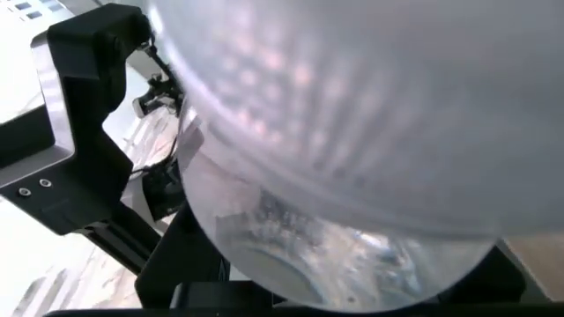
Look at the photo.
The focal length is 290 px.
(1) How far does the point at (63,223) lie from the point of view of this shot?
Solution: 31.6 cm
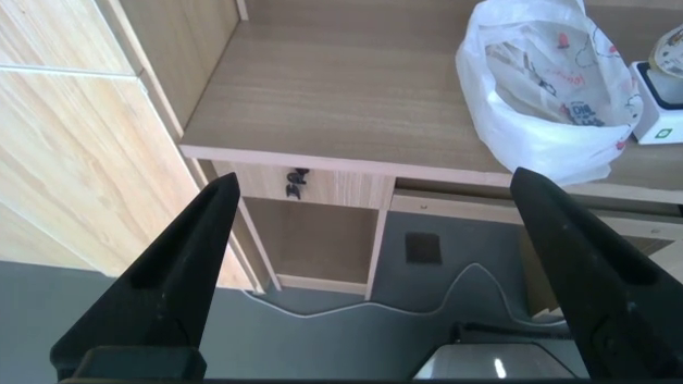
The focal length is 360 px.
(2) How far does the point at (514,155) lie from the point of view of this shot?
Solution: 41.9 cm
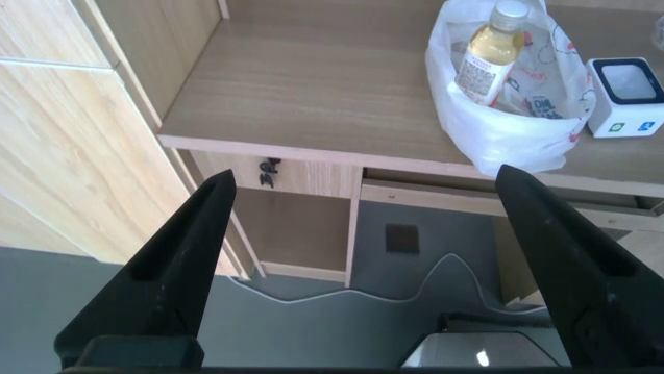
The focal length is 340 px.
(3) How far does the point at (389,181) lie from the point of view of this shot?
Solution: 57.1 cm
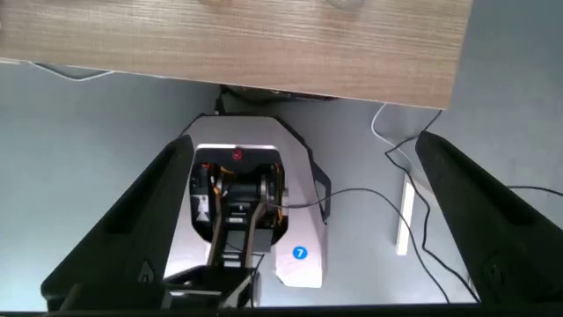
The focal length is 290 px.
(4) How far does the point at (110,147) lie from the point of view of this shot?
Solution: 109.5 cm
